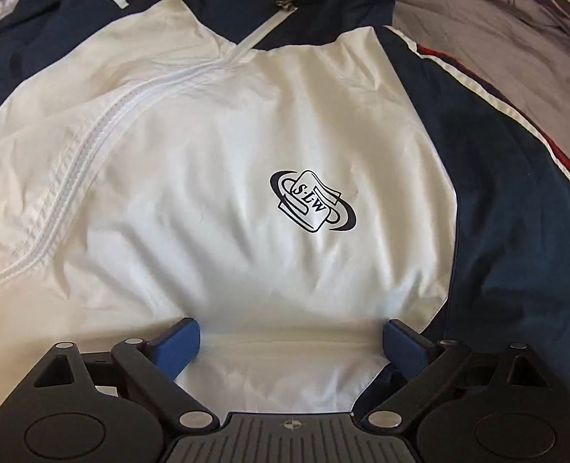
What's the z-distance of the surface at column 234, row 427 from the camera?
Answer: 5.2 cm.
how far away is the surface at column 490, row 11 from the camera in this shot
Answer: 23.0 cm.
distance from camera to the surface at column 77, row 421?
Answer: 4.6 cm.
